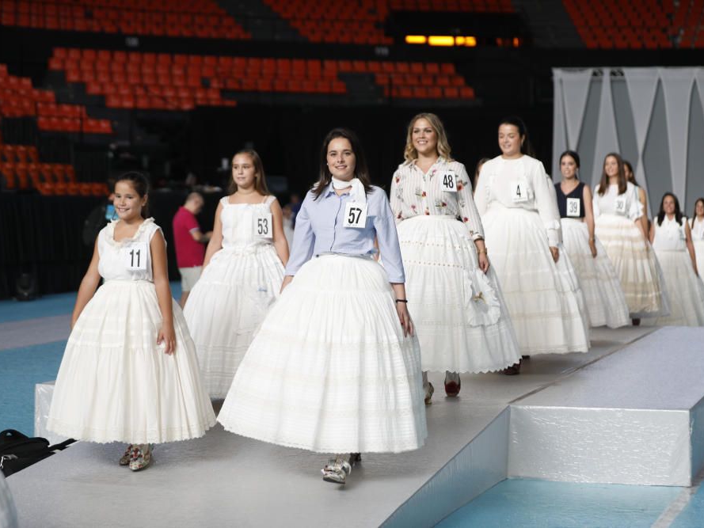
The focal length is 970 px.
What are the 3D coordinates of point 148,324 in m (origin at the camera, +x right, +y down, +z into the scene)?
(-0.81, 0.24, 3.89)

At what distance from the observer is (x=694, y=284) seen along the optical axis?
33.9 ft

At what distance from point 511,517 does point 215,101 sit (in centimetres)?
1588

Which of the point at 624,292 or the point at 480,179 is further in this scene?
the point at 624,292

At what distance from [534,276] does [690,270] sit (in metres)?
4.84

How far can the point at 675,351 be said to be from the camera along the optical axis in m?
6.87

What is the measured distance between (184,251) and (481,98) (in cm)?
1135

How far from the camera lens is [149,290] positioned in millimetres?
3984

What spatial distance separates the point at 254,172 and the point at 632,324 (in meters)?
5.02

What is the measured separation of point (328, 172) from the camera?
404 cm

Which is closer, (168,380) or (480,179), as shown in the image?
(168,380)

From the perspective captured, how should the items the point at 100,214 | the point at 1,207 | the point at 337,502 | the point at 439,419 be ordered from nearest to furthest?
the point at 337,502
the point at 439,419
the point at 100,214
the point at 1,207

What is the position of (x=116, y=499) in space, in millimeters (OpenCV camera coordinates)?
(-870, 867, 3587)

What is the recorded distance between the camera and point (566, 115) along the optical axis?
16.9 m

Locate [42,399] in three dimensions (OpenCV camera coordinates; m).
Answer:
(-1.68, 0.74, 5.30)

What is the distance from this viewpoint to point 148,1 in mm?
22487

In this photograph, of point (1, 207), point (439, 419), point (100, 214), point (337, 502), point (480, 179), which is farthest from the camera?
point (1, 207)

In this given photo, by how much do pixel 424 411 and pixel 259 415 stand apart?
0.64 metres

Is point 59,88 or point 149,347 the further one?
point 59,88

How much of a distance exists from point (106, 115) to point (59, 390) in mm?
15134

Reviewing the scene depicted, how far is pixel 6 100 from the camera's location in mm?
17420

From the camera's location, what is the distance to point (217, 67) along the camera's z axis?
2045 cm

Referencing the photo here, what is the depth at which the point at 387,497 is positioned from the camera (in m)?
3.55
